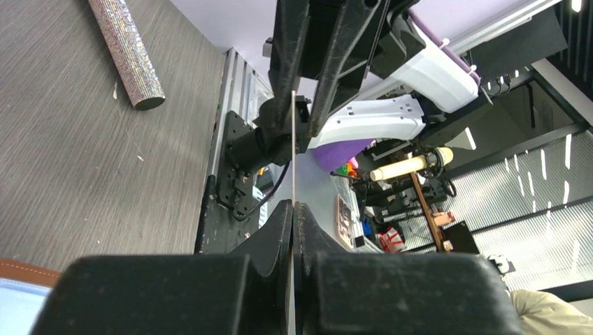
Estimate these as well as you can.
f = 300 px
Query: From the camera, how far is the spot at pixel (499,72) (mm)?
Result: 823 mm.
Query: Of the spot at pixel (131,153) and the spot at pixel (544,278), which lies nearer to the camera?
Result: The spot at pixel (131,153).
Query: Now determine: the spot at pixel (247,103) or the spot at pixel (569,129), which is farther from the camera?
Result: The spot at pixel (569,129).
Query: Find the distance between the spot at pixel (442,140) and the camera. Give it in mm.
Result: 506 mm.
